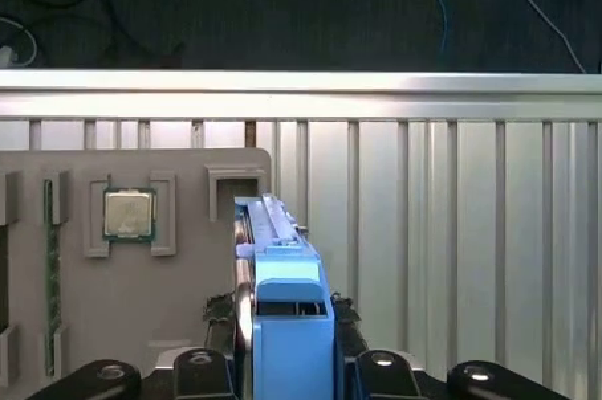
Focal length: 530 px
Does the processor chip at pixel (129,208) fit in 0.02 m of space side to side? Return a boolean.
False

